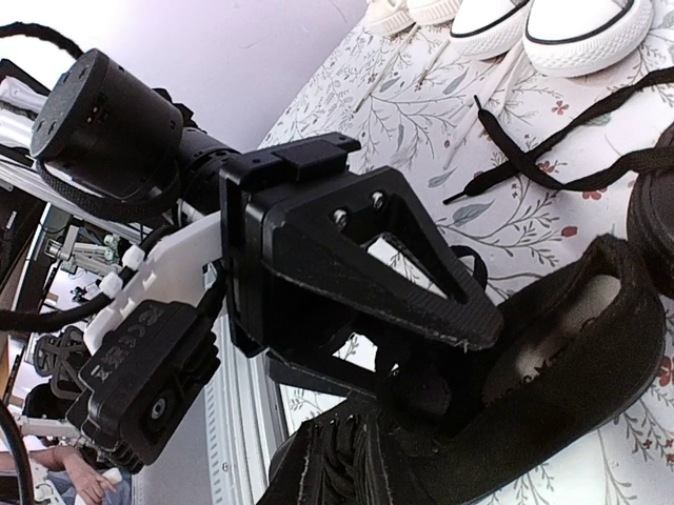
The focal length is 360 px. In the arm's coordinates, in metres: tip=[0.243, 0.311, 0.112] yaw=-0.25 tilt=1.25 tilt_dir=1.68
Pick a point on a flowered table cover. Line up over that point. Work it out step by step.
Flowered table cover: pixel (528, 230)
Spot straight below the gripper: (448, 439)
Error right in the image ≈ 0.047 m
Error up in the image ≈ 0.106 m
Image right, in the arm's axes = (cos(yaw), sin(yaw)) = (cos(-0.25), sin(-0.25)) = (0.969, -0.247)
Image up, in the arm's axes = (-sin(yaw), cos(yaw)) = (0.247, 0.969)
Move = error right · image right + error up · image up = 0.047 · (0.969, -0.247) + 0.106 · (0.247, 0.969) = (0.072, 0.091) m
Target = tip + move = (0.243, 0.311) + (0.072, 0.091) = (0.315, 0.402) m
Distance to move = √(0.072² + 0.091²) = 0.116 m
Already lined up (within 0.02 m)? 0.116 ≥ 0.02, so no
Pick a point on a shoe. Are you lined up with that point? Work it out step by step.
Shoe: pixel (574, 37)
Spot straight below the gripper: (448, 439)
Error right in the image ≈ 0.138 m
Error up in the image ≈ 0.174 m
Image right, in the arm's axes = (cos(yaw), sin(yaw)) = (cos(-0.25), sin(-0.25)) = (0.969, -0.247)
Image up, in the arm's axes = (-sin(yaw), cos(yaw)) = (0.247, 0.969)
Move = error right · image right + error up · image up = 0.138 · (0.969, -0.247) + 0.174 · (0.247, 0.969) = (0.177, 0.135) m
Target = tip + move = (0.243, 0.311) + (0.177, 0.135) = (0.420, 0.446) m
Distance to move = √(0.177² + 0.135²) = 0.223 m
Lined up (within 0.02 m)? 0.223 ≥ 0.02, so no
